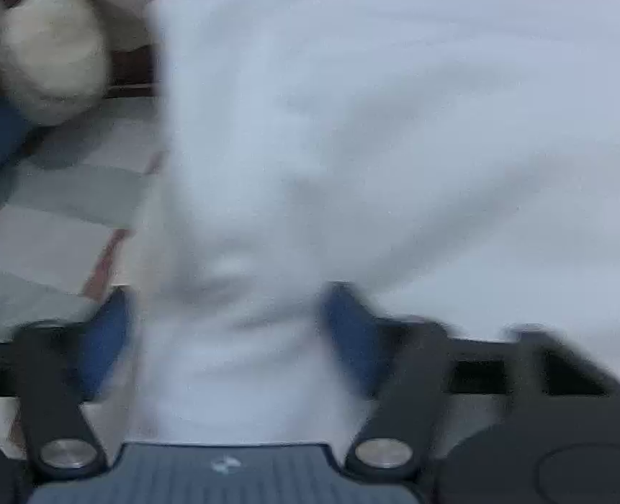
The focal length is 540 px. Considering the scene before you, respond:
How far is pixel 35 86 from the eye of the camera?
39.0 cm

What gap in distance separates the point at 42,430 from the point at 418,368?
0.06 m

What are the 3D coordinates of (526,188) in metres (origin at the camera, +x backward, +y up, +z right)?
(-0.144, 0.016, 0.062)

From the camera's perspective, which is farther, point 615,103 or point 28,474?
point 615,103

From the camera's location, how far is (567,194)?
5.59 inches

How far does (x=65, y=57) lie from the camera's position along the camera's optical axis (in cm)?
40.1

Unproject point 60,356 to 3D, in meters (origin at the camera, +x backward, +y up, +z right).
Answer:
(-0.090, -0.020, -0.045)

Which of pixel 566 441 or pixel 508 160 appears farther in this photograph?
pixel 508 160

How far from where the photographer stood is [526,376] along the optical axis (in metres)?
0.08

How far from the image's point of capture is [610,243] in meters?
0.14

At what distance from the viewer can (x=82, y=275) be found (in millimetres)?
405

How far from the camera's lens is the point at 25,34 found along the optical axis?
371 millimetres

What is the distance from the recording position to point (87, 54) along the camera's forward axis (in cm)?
41.9

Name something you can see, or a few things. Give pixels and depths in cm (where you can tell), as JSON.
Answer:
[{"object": "white garment", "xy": [432, 131]}, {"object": "checked sheet", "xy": [50, 232], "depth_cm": 43.1}]

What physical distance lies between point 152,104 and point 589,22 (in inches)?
17.25

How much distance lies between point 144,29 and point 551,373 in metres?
0.46

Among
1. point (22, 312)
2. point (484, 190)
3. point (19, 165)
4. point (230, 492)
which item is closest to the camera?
point (230, 492)

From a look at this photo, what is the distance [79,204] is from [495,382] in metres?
0.43
